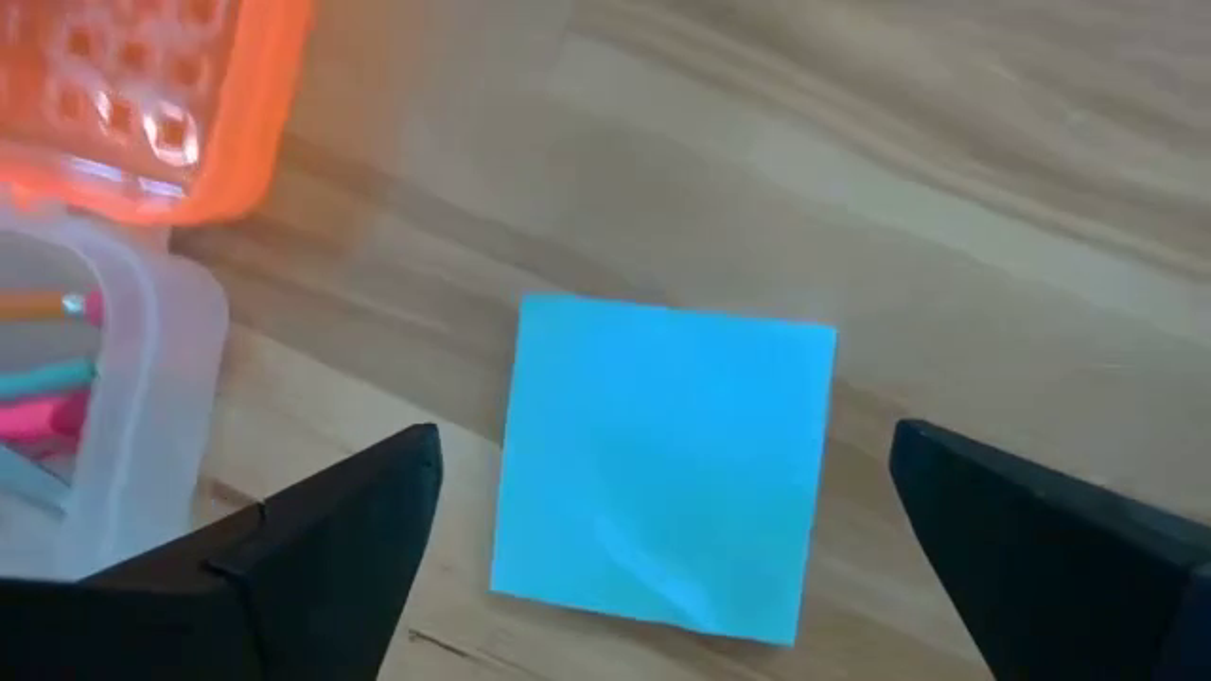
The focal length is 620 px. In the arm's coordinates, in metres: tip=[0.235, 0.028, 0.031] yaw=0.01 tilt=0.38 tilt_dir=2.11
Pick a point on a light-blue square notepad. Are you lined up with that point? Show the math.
Light-blue square notepad: at (663, 464)
Going straight down, the gripper lands at: (693, 413)
Error right in the picture ≈ -0.007 m
Error up in the picture ≈ -0.013 m
Picture right, in the arm's axes = (cos(yaw), sin(yaw)) = (cos(0.01), sin(0.01)) = (1.000, 0.010)
Picture up, in the arm's axes = (-sin(yaw), cos(yaw)) = (-0.010, 1.000)
Move = error right × picture right + error up × picture up = -0.007 × (1.000, 0.010) + (-0.013) × (-0.010, 1.000) = (-0.007, -0.013) m
Target = tip + move = (0.235, 0.028) + (-0.007, -0.013) = (0.228, 0.015) m
Distance to move = √((-0.007)² + (-0.013)²) = 0.015 m
Lined up (within 0.02 m)? 0.015 < 0.02, so yes
